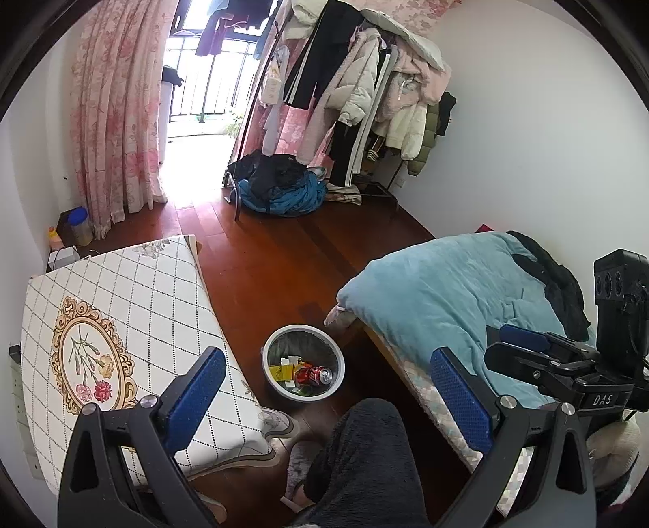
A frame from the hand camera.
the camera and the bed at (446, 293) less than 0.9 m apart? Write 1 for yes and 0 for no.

1

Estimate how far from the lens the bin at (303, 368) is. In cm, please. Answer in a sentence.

The bin at (303, 368) lies at roughly 77.5 cm from the camera.

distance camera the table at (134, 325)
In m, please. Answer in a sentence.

The table at (134, 325) is at a depth of 0.406 m.

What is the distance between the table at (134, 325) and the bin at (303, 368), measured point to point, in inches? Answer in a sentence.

The 3D distance between the table at (134, 325) and the bin at (303, 368) comes to 21.1 in.

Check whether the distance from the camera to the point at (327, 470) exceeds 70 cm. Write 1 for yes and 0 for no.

0

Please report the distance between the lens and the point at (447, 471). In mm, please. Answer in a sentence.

In this image, the depth of the point at (447, 471) is roughly 733 mm.

